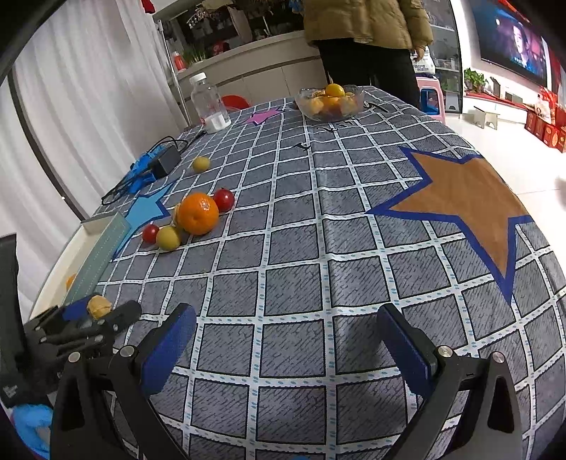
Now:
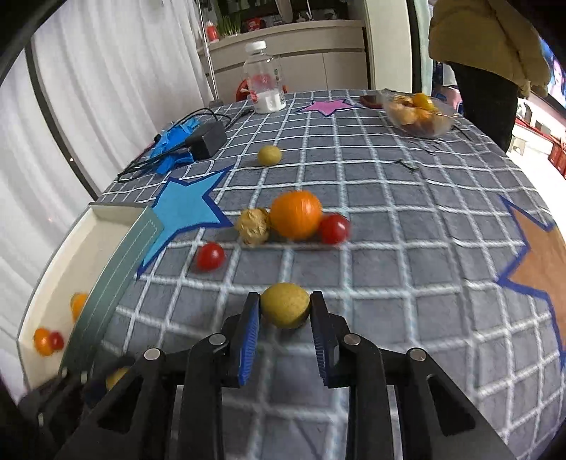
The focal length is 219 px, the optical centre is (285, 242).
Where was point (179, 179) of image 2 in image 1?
[144, 194]
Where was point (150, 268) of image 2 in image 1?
[120, 253]
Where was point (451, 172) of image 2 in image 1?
[348, 140]
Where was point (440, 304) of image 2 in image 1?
[294, 234]
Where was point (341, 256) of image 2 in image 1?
[227, 217]
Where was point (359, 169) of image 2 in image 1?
[262, 158]
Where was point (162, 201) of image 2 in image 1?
[131, 211]
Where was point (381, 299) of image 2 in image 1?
[244, 237]
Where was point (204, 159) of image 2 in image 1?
[163, 177]
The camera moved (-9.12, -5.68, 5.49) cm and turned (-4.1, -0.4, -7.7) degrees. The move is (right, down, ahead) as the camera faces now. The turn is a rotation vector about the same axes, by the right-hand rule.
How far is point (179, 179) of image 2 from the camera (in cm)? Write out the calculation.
In image 1: (144, 194)
Lens distortion: too large to triangulate
Estimated depth ≈ 27.6 cm
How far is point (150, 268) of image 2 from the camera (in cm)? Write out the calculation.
In image 1: (120, 253)
Lens distortion: too large to triangulate
Estimated depth ≈ 18.0 cm
